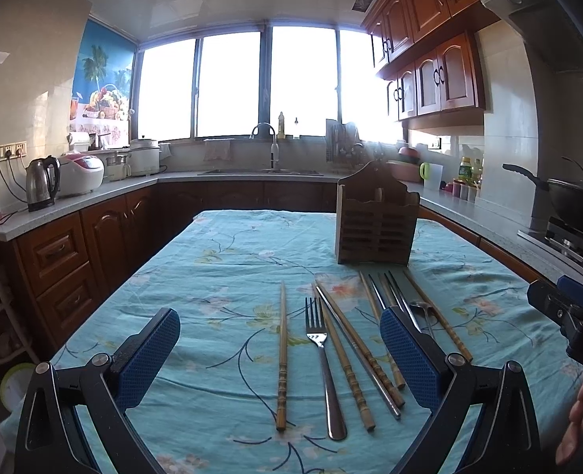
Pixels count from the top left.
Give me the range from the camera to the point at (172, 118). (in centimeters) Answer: Somewhere near 190.5 centimeters.
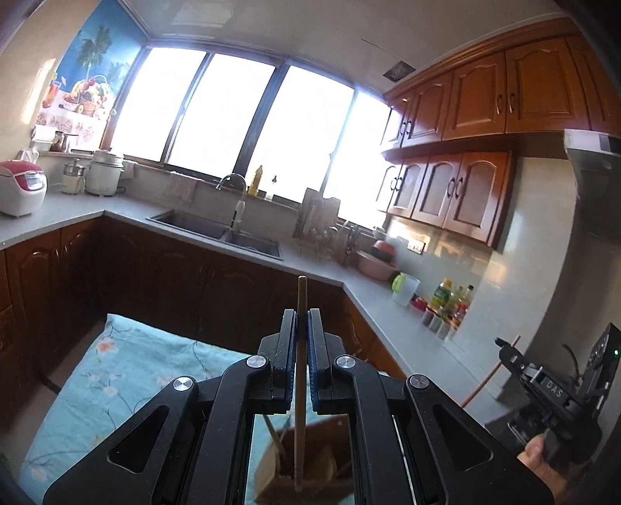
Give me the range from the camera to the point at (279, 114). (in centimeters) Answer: Somewhere near 166.3 centimeters.
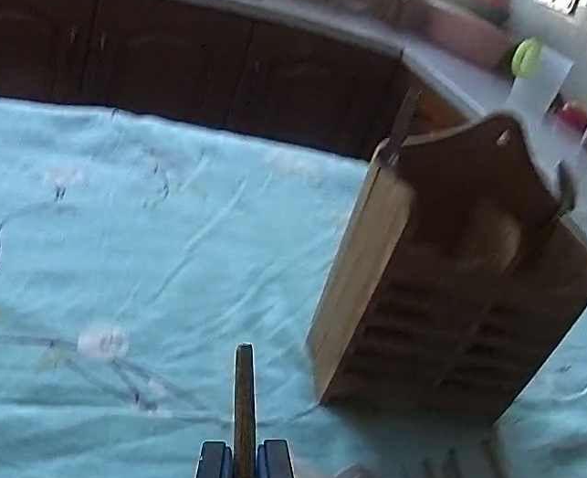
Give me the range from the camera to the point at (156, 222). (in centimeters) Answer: Somewhere near 42.6 centimeters.
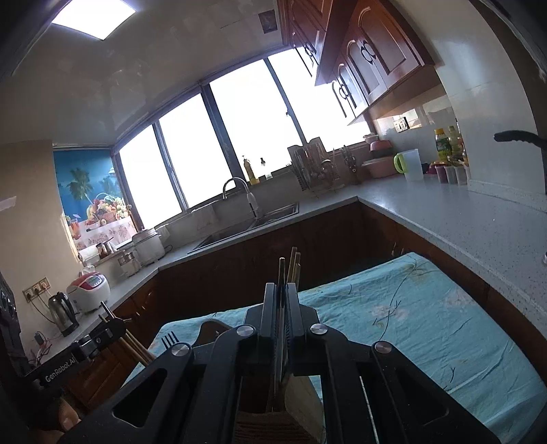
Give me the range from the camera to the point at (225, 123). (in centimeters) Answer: Somewhere near 172.1 centimeters.
